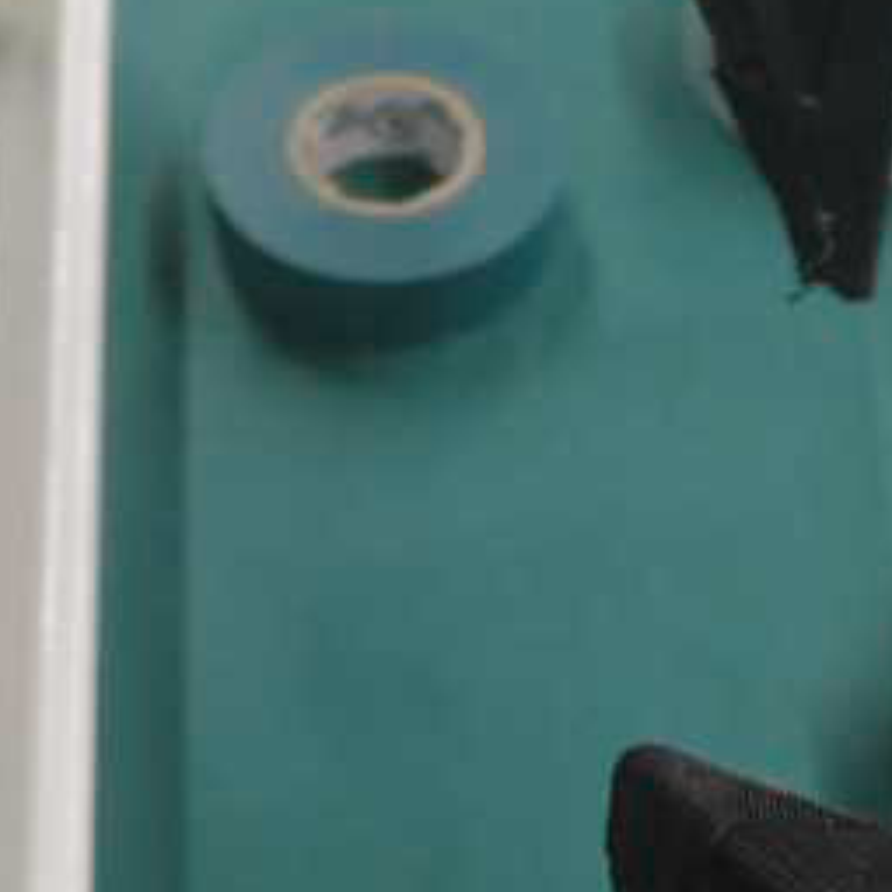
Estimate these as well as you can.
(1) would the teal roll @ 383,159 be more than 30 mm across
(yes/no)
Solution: Yes.
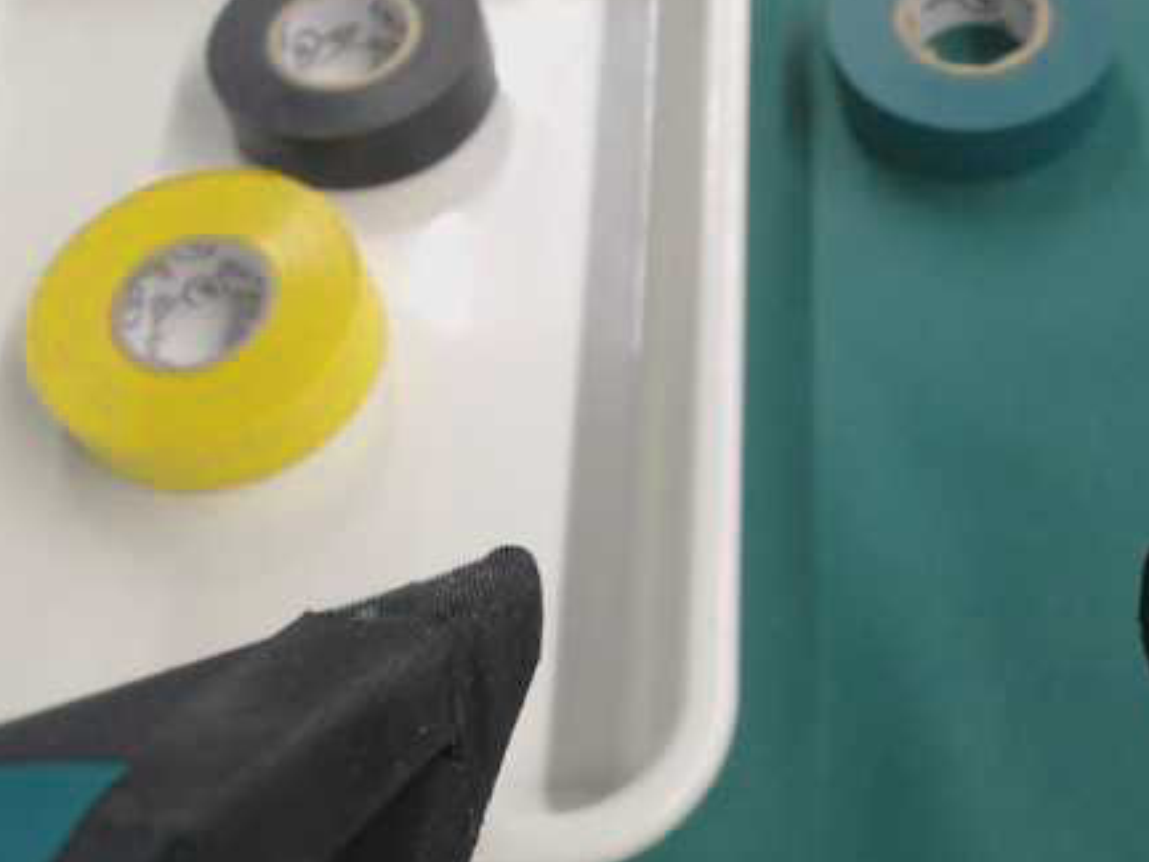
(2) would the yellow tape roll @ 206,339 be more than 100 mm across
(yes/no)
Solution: No.
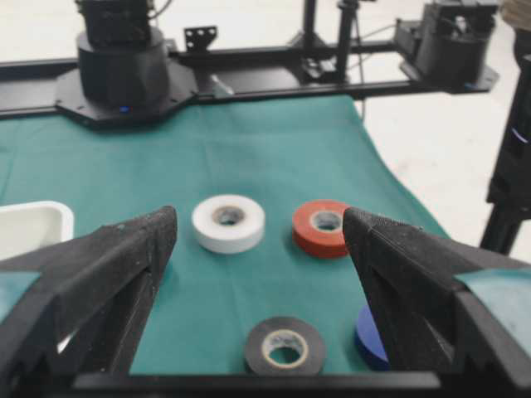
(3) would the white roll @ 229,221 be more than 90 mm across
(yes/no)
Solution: No.
